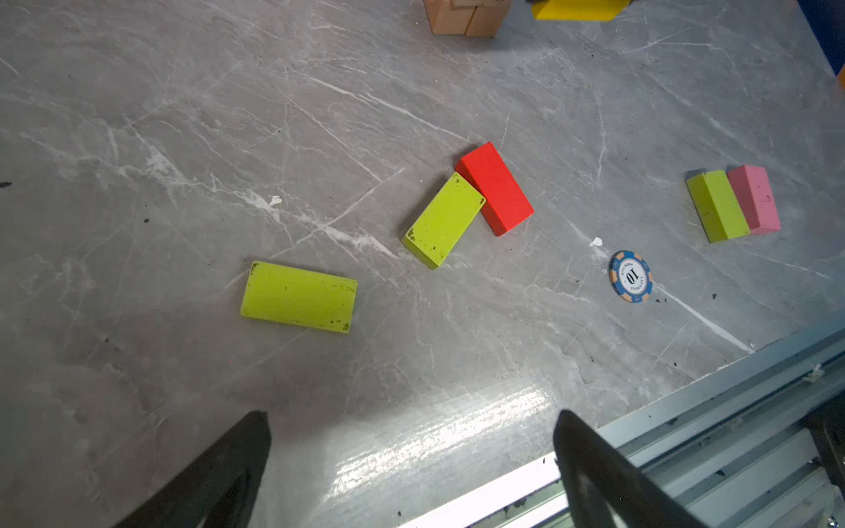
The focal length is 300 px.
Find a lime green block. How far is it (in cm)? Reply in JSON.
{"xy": [292, 295], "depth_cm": 17.0}
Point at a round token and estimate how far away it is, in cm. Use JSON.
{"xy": [629, 268], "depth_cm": 24.4}
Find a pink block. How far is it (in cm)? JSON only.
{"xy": [749, 178], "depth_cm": 28.2}
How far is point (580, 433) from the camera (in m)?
0.08
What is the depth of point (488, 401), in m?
0.20
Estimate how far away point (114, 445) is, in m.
0.15
